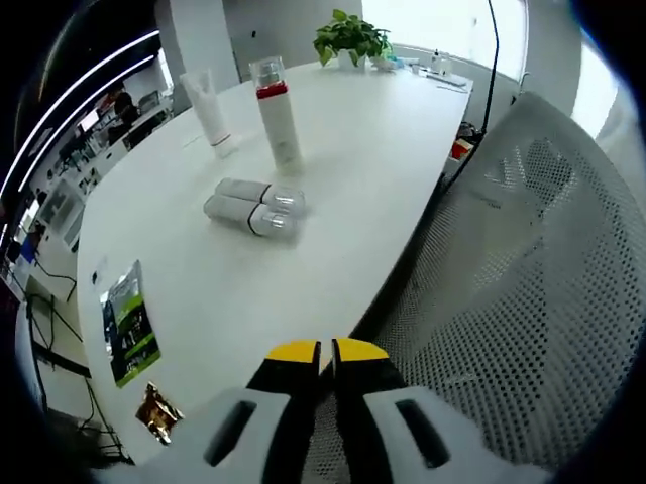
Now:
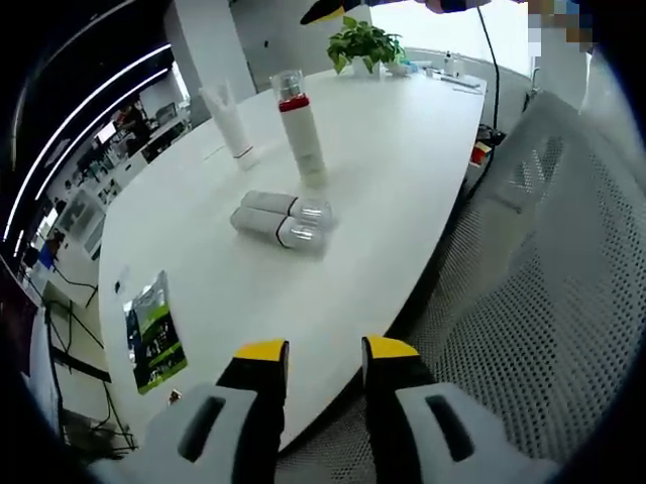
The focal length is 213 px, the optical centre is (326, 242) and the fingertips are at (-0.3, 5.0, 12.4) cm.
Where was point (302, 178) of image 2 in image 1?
[277, 167]
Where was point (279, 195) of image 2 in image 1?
[252, 182]
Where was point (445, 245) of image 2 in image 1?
[421, 238]
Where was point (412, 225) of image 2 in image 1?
[387, 216]
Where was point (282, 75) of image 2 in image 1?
[262, 62]
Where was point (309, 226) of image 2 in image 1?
[281, 213]
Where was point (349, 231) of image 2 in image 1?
[323, 220]
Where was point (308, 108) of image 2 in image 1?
[286, 95]
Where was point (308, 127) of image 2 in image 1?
[285, 114]
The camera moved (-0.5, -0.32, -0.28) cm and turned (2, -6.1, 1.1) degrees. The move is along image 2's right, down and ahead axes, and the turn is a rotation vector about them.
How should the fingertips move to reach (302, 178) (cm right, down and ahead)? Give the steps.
Same point in image 1: (277, 167)
Lens distortion: small
Corrected for the turn = (277, 167) rotated by (-2, 6.1, -1.1) degrees = (300, 177)
Parallax in x = 300 - 302 = -2 px, too small to triangulate
Estimated depth: about 29.6 cm
Right of the camera: about -3.5 cm
Down from the camera: about -9.1 cm
From the fingertips = (right, down, depth) - fingertips = (-3.5, -9.1, 29.6) - (-0.3, 5.0, 12.4) = (-3.2, -14.1, 17.2) cm
Between the fingers? no
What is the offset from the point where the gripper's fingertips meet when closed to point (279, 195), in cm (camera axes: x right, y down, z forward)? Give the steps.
Same point in image 1: (252, 182)
Lens distortion: small
Corrected for the turn = (252, 182) rotated by (-2, 6.1, -1.1) degrees = (276, 193)
Parallax in x = 276 - 279 = -3 px, too small to triangulate
Estimated depth: about 25.3 cm
Right of the camera: about -5.9 cm
Down from the camera: about -5.8 cm
From the fingertips = (right, down, depth) - fingertips = (-5.9, -5.8, 25.3) - (-0.3, 5.0, 12.4) = (-5.6, -10.8, 12.9) cm
Between the fingers? no
